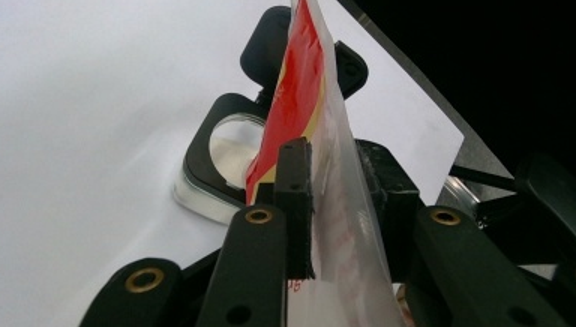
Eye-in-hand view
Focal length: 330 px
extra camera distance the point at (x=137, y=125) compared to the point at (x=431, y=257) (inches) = 8.5
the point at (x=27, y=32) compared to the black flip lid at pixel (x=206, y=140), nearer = black flip lid at pixel (x=206, y=140)
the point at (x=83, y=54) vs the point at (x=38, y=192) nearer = point at (x=38, y=192)
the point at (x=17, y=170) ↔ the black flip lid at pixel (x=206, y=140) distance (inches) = 5.6
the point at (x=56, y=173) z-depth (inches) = 9.6
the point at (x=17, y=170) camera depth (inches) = 9.2
